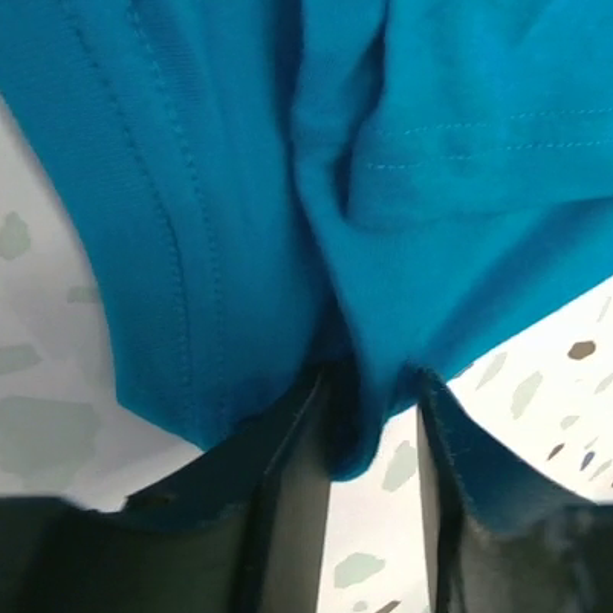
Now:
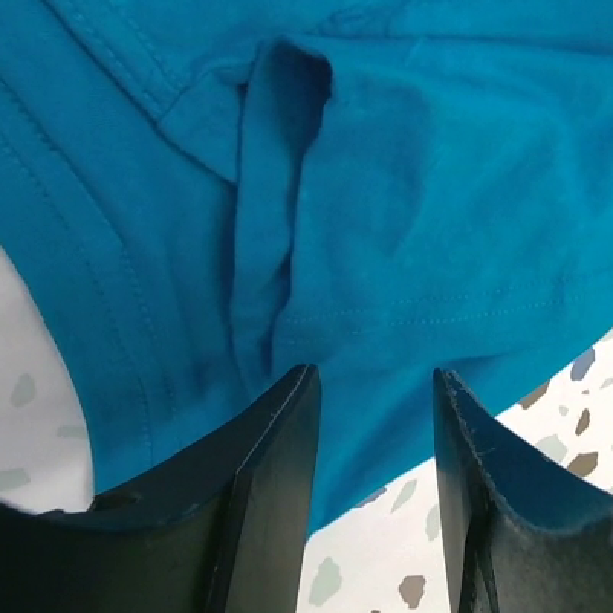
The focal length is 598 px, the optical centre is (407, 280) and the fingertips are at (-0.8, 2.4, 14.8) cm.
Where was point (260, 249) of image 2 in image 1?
[340, 20]
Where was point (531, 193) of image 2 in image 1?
out of view
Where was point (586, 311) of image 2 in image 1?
out of view
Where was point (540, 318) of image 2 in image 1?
out of view
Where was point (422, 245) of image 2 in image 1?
[560, 29]
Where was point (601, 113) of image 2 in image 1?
out of view
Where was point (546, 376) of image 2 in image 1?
out of view
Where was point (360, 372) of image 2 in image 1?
[462, 215]
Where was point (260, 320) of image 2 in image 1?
[336, 133]
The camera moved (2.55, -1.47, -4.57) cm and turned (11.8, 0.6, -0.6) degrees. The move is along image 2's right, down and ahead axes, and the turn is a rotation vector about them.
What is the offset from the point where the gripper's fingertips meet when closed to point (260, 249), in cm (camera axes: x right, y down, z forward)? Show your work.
Same point in image 1: (340, 20)
Lens distortion: small
With the camera's turn undone = (340, 20) rotated by (-11.8, -0.6, 0.6) degrees = (340, 155)
Parallax in y = 155 - 249 = -94 px
Pixels from centre = 155 - 280 = -125 px
Depth = (focal length * move down - pixels from centre * move ahead) / parallax = (598 * (-1.47) - (-125) * (-4.57)) / (-94) = (-879.06 - 571.25) / (-94) = -1450.31 / (-94) = 15.4 cm
Right of the camera = (x - centre x) * depth / focal length = (260 - 407) * 15.4 / 598 = -3.8 cm
Down from the camera = (y - centre y) * depth / focal length = (249 - 280) * 15.4 / 598 = -0.8 cm
From the fingertips = (right, down, depth) - fingertips = (-3.8, -0.8, 15.4) - (-0.8, 2.4, 14.8) = (-3.0, -3.2, 0.6) cm
Between the fingers? no
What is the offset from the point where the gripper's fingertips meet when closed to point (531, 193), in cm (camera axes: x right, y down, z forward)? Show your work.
Same point in image 1: out of view, so can't triangulate
Estimated depth: about 17.9 cm
Right of the camera = (x - centre x) * depth / focal length = (531 - 407) * 17.9 / 598 = 3.7 cm
Down from the camera = (y - centre y) * depth / focal length = (193 - 280) * 17.9 / 598 = -2.6 cm
From the fingertips = (right, down, depth) - fingertips = (3.7, -2.6, 17.9) - (-0.8, 2.4, 14.8) = (4.5, -5.0, 3.1) cm
Between the fingers? no
